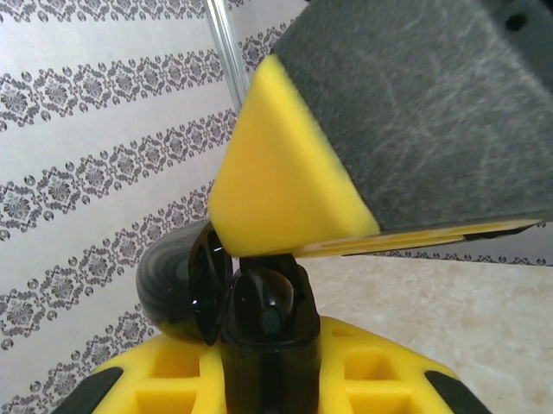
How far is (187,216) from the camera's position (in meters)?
0.699

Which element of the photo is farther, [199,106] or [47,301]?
[199,106]

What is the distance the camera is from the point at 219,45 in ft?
2.515

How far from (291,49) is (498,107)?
32 millimetres

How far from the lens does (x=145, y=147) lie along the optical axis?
0.626 metres

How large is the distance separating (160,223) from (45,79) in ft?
0.963

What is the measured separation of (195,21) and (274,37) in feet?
0.569

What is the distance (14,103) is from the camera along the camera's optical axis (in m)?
0.465

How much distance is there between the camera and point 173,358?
0.226 feet

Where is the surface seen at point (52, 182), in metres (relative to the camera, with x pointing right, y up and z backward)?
(-0.325, 0.041, -0.501)

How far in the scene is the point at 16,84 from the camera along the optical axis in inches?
18.41

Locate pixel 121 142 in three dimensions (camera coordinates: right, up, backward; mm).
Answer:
(-260, 117, -589)

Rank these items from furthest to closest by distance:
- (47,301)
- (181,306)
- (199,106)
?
1. (199,106)
2. (47,301)
3. (181,306)

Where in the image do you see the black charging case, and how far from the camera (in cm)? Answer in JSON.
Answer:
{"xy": [268, 379], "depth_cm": 6.2}

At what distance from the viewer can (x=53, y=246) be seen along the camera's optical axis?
0.500 metres

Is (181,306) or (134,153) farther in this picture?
(134,153)

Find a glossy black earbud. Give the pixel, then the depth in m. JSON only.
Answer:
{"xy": [266, 306], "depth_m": 0.065}

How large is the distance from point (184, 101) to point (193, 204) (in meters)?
0.215

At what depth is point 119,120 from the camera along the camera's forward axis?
58.6 cm
